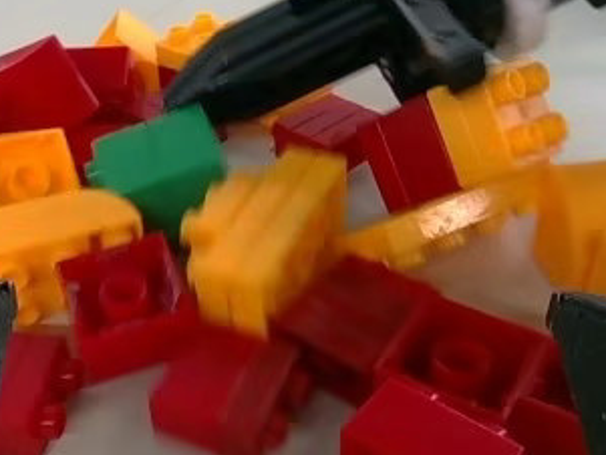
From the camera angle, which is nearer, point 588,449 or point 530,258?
point 588,449

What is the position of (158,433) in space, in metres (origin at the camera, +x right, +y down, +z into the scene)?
(-0.038, 0.054, 0.204)

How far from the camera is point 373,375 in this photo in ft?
0.633

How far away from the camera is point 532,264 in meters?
0.253

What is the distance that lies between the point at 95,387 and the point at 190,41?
146 millimetres

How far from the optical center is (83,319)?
0.213m

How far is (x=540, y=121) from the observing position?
22.9cm

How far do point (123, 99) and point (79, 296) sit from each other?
0.366 ft

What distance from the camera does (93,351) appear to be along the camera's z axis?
0.210 m

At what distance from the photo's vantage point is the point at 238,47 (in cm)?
25.7

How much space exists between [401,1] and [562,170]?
67mm

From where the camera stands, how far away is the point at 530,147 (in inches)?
8.99

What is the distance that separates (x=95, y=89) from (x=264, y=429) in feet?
0.533

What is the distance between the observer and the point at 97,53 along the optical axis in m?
0.300

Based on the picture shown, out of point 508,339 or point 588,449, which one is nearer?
point 588,449

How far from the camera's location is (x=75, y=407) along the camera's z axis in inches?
8.29

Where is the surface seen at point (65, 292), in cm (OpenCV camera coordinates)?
(-6.8, 1.9, 22.0)

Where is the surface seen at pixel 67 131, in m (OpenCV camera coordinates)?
(-0.088, -0.036, 0.293)
